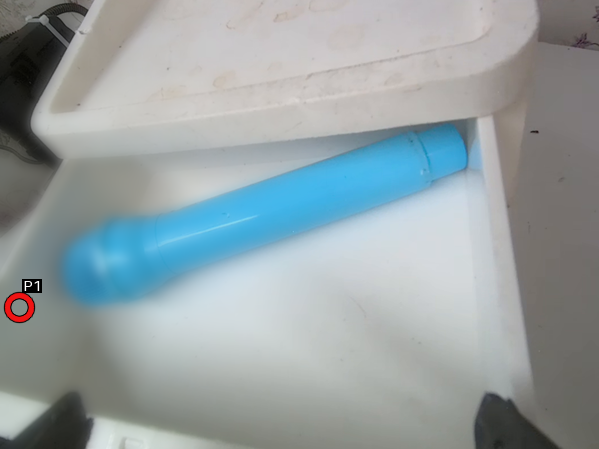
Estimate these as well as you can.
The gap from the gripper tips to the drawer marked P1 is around 18 cm.
